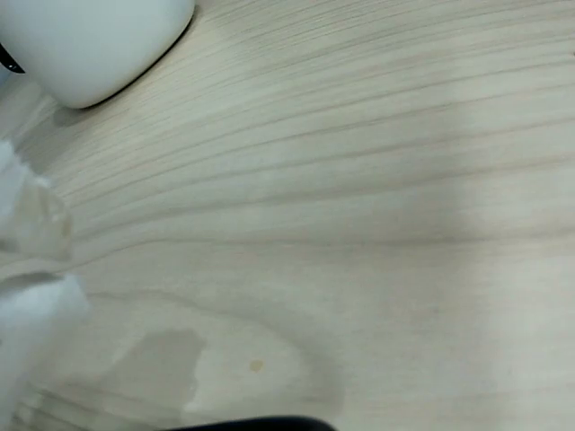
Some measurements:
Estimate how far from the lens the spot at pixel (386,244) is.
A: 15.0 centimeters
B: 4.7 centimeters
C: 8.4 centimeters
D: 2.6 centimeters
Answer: C
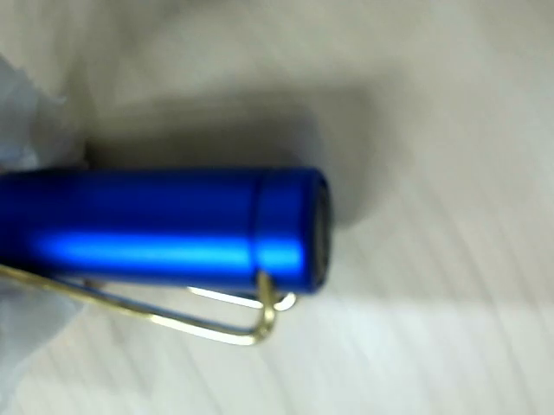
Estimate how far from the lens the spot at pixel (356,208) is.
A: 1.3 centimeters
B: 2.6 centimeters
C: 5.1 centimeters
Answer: C
